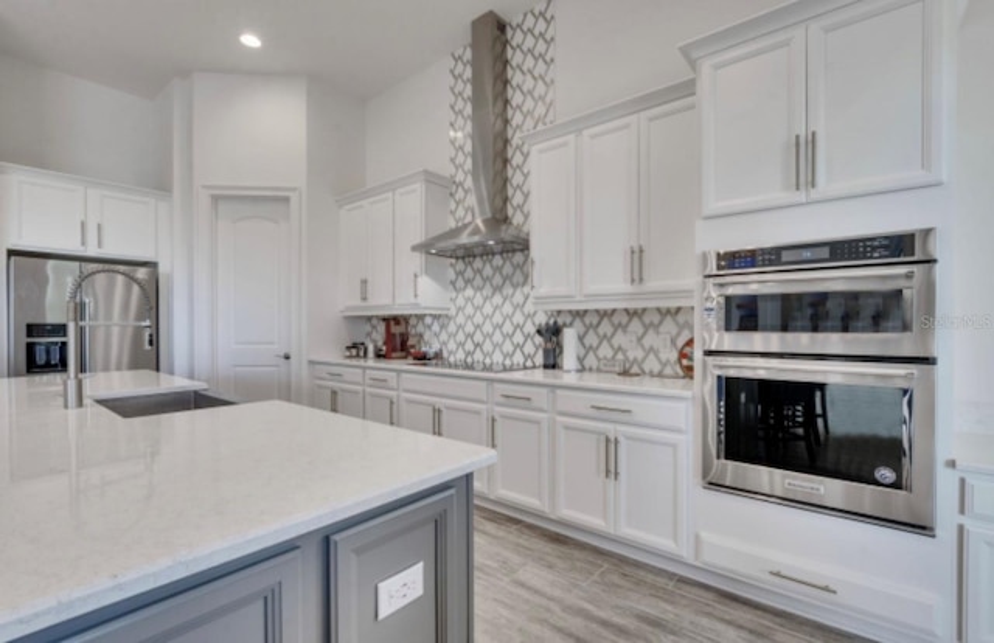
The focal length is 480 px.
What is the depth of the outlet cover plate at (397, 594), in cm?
97.6
